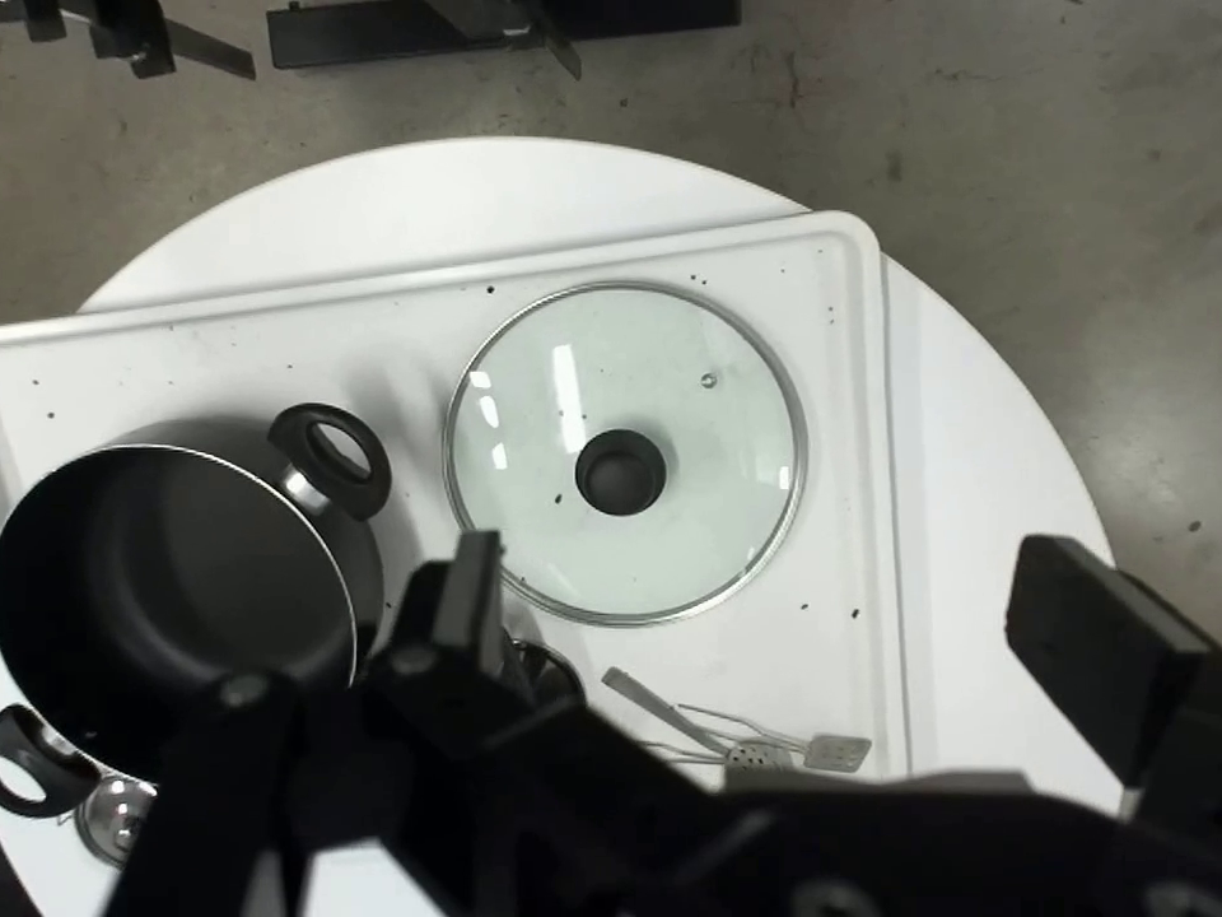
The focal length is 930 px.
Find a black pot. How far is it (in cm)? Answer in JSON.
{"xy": [187, 564], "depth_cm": 71.1}
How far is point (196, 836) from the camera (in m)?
0.089
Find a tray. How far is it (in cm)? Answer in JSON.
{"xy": [46, 386], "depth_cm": 66.9}
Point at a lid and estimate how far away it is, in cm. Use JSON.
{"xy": [623, 431], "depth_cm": 60.6}
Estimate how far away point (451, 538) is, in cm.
68.1
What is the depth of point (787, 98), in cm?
122.8
